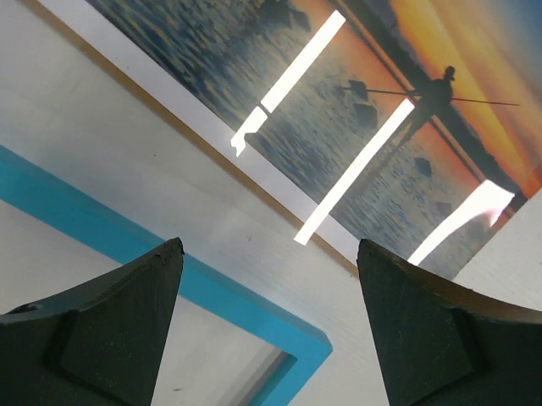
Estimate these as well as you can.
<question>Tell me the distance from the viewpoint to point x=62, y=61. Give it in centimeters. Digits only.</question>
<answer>18.0</answer>
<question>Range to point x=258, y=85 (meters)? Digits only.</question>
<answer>0.201</answer>
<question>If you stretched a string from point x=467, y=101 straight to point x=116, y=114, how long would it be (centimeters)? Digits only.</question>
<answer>22.9</answer>
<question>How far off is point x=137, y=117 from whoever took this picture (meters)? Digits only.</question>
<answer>0.194</answer>
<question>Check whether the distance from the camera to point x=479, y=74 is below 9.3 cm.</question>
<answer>No</answer>
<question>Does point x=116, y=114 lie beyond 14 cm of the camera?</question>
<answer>Yes</answer>
